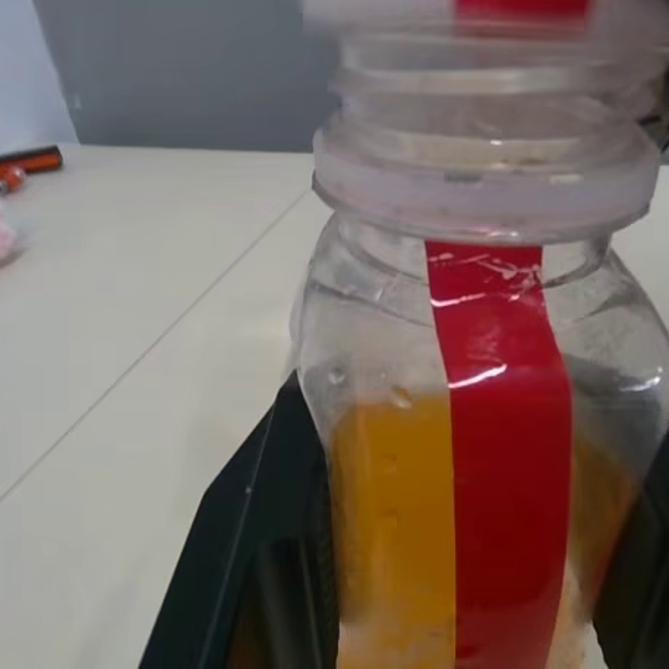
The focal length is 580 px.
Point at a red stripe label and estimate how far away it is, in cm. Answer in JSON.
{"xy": [508, 382], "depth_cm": 5.6}
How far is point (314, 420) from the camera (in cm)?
7.0
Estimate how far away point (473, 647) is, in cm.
6.6
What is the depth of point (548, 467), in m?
0.058
